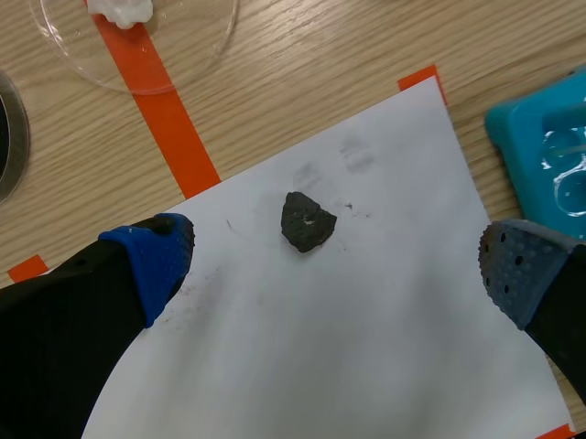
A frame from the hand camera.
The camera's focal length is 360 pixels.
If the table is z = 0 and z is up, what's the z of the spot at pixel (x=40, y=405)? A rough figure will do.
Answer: Approximately 12 centimeters.
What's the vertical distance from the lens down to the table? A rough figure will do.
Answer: Approximately 18 centimeters.
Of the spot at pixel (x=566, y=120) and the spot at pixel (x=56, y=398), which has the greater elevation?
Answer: The spot at pixel (x=56, y=398).
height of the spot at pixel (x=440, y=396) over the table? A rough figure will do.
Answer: Approximately 0 centimeters.
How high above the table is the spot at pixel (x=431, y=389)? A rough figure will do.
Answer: Approximately 0 centimeters.
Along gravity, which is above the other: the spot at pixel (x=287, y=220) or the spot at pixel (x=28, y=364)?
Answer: The spot at pixel (x=28, y=364).
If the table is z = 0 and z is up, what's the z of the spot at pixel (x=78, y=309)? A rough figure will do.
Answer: Approximately 11 centimeters.
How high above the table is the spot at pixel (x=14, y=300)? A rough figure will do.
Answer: Approximately 12 centimeters.
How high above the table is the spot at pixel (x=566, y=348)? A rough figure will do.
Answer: Approximately 11 centimeters.
